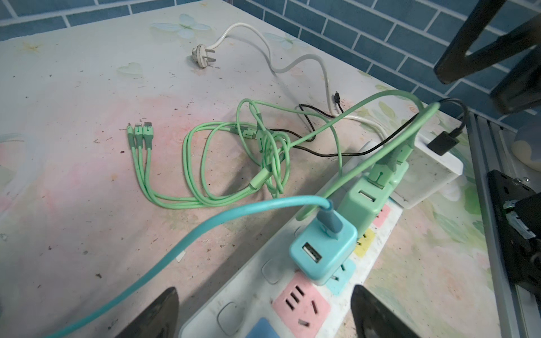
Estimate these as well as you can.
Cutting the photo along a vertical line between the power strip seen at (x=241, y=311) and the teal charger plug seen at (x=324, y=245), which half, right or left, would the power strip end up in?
left
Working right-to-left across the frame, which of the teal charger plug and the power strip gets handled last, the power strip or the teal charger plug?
the power strip
